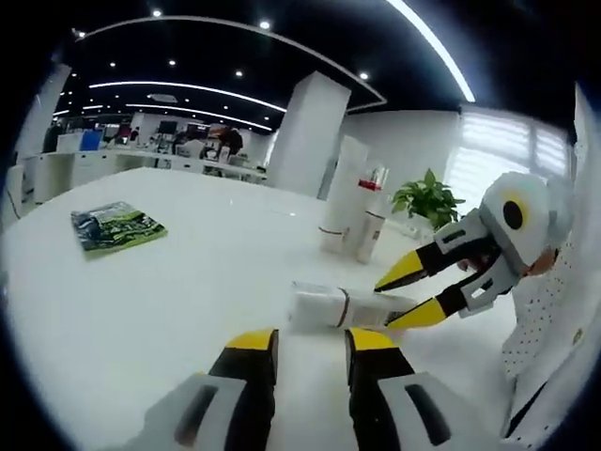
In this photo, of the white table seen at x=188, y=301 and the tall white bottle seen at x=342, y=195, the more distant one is the tall white bottle.
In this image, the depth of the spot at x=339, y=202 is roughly 30.2 cm.
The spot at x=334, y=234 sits 31.6 cm from the camera.
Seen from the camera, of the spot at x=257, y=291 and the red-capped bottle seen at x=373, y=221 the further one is the red-capped bottle seen at x=373, y=221.
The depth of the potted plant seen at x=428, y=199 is 84.6 cm.
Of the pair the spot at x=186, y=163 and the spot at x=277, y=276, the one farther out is the spot at x=186, y=163.
